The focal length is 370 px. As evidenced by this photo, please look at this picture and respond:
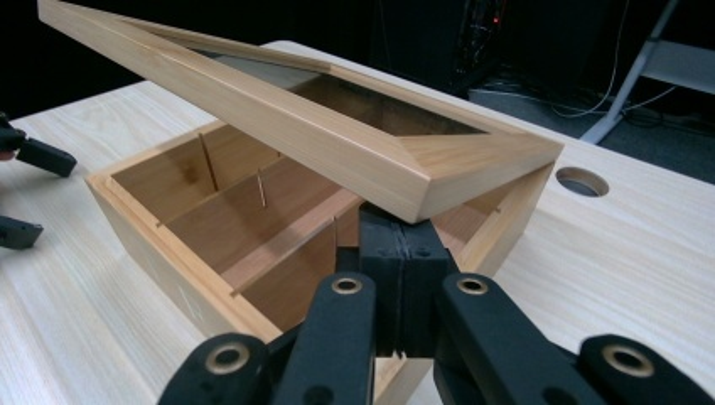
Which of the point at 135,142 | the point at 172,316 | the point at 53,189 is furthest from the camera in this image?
the point at 135,142

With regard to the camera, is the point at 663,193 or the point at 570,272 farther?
the point at 663,193

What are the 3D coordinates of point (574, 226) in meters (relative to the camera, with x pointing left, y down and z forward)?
(-0.190, 0.022, 0.318)

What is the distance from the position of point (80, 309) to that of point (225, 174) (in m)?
0.14

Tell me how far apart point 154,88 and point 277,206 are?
13.87 inches

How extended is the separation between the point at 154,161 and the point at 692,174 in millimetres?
1910

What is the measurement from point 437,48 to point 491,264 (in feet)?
5.45

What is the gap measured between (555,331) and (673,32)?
204.4 centimetres

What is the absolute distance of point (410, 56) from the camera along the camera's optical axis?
178.3 cm

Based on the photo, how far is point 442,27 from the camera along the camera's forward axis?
5.322 ft

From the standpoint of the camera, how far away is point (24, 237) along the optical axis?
270 mm

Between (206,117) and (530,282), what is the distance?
0.39 meters

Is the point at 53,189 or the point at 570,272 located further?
the point at 53,189

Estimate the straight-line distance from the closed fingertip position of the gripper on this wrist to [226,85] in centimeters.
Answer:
6.8

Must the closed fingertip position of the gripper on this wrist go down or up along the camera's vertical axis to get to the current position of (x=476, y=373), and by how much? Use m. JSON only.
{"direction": "down", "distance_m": 0.020}

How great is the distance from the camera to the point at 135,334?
0.764 ft

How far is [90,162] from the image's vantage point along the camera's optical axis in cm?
37.0

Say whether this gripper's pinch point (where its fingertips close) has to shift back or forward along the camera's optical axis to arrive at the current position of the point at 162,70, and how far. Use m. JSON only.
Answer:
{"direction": "forward", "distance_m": 0.043}

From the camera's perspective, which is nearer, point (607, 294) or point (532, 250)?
point (607, 294)

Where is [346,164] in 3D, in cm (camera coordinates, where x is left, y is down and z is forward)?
(0.3, -0.9, 9.3)

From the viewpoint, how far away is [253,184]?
24.6 cm

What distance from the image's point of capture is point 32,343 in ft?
0.75

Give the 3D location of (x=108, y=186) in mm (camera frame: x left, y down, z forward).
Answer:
(155, -10, 227)

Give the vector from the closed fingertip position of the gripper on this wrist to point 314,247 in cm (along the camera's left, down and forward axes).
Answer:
(3.2, 1.9, 9.2)

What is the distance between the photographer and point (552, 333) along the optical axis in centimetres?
24.2

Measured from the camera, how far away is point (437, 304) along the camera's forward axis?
7.3 cm

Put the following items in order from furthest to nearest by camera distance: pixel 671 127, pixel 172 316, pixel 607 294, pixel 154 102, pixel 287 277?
pixel 671 127 > pixel 154 102 > pixel 607 294 > pixel 172 316 > pixel 287 277
